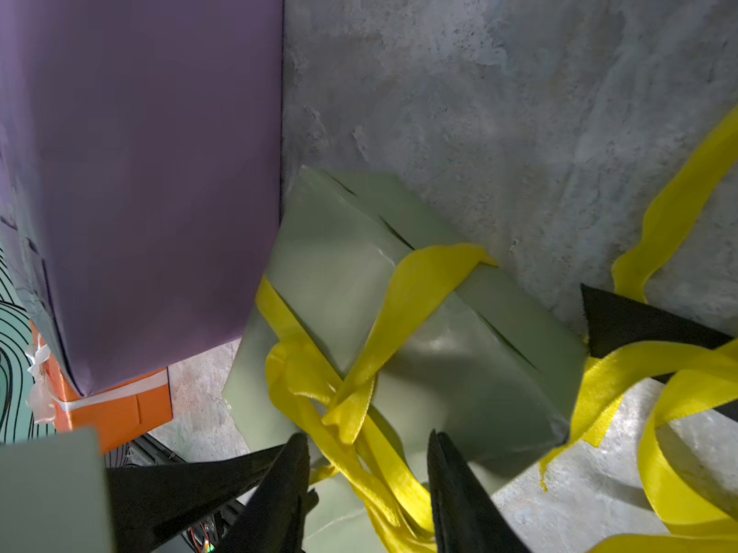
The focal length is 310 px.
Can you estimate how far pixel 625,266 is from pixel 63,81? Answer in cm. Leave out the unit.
24.6
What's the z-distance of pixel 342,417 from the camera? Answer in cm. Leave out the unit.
11.8
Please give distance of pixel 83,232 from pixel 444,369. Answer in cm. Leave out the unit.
18.2
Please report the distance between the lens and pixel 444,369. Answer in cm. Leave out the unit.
10.2
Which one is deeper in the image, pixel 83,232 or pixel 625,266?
pixel 83,232
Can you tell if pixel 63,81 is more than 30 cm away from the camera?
No.
